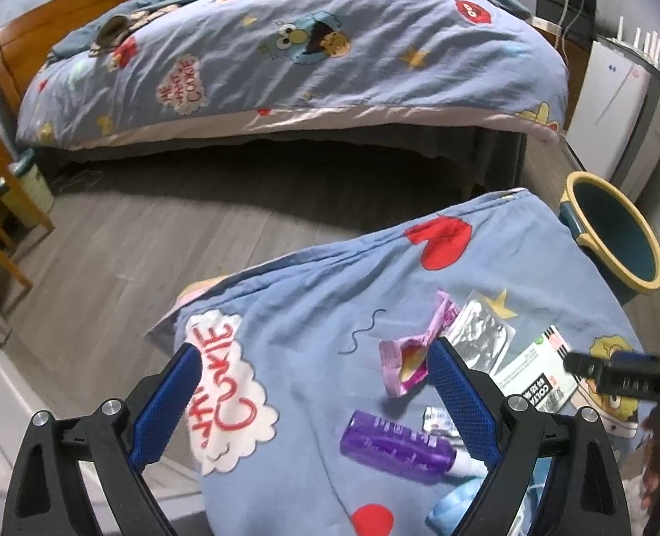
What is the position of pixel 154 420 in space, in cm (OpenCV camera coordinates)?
(-5.0, 4.4, 6.5)

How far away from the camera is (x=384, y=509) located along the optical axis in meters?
0.168

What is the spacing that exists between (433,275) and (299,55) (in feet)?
1.580

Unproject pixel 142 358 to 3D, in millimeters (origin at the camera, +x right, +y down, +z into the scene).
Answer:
(-369, 183, 476)

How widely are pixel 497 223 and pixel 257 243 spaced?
486 mm

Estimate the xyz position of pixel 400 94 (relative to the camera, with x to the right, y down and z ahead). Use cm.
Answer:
(12.6, -29.9, 43.5)

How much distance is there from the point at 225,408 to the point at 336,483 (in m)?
0.109

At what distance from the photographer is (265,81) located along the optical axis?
1.647 feet

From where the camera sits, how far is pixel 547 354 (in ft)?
0.713

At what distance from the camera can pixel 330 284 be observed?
0.282m

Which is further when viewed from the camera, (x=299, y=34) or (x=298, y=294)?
(x=299, y=34)

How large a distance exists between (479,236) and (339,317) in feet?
0.653

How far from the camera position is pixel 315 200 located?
0.708 meters

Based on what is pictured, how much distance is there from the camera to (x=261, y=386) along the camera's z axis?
0.752ft

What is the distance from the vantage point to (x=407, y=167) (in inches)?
30.54

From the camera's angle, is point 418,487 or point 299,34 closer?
point 418,487

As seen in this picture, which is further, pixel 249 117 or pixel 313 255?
pixel 249 117

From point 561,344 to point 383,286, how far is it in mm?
203

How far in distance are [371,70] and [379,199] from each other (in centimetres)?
32.6

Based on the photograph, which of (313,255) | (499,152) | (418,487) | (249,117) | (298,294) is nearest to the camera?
(418,487)

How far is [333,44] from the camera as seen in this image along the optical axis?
17.12 inches

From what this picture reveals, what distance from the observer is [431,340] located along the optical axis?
22.6cm

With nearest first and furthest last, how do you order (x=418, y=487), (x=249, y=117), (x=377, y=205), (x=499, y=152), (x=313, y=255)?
1. (x=418, y=487)
2. (x=313, y=255)
3. (x=499, y=152)
4. (x=249, y=117)
5. (x=377, y=205)
